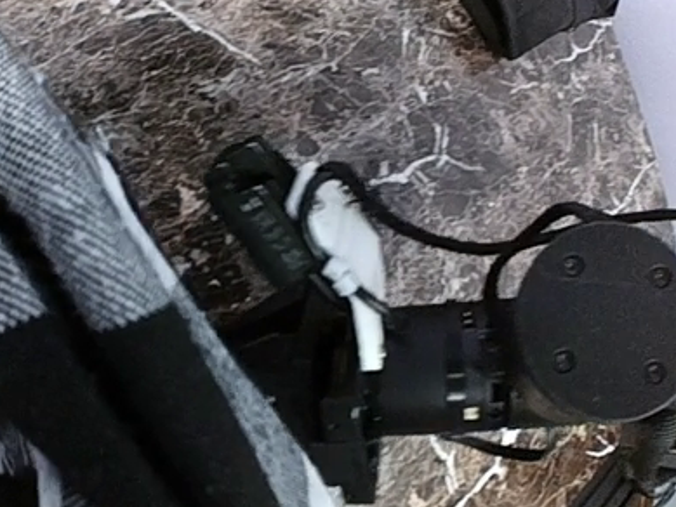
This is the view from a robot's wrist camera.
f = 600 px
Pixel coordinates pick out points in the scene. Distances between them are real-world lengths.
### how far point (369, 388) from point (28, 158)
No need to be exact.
Roughly 7 inches.

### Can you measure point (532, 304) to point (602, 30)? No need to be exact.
Roughly 23 inches.

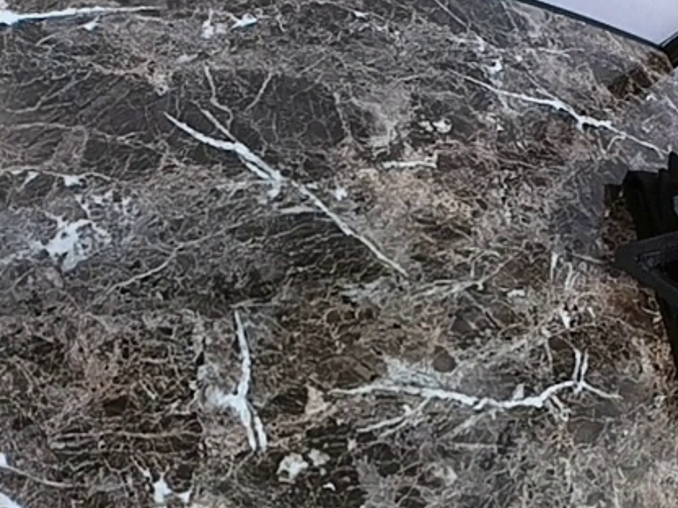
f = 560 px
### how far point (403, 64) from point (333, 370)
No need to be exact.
Roughly 9 inches.

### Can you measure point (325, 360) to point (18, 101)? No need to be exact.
Roughly 9 inches.

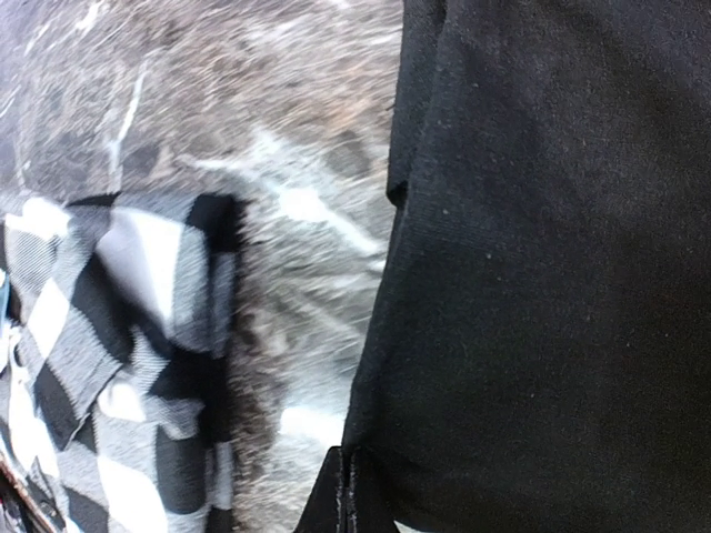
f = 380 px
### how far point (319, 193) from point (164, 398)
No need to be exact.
Roughly 3 inches.

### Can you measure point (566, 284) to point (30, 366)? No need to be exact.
Roughly 8 inches.

